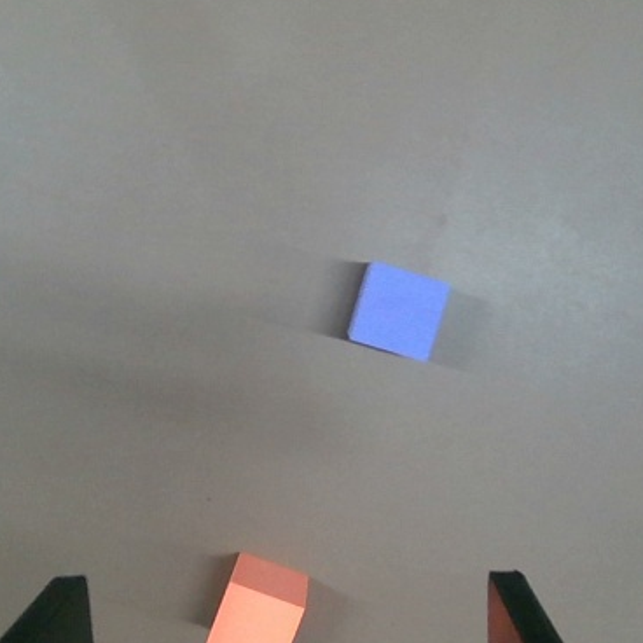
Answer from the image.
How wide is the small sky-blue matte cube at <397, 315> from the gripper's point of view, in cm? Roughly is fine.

Something like 6 centimeters.

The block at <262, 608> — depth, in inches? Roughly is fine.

About 20 inches from the camera.

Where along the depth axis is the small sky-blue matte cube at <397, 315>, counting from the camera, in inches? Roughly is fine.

Estimated at 20 inches.

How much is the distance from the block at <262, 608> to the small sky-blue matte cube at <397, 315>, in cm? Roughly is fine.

That's roughly 25 centimeters.

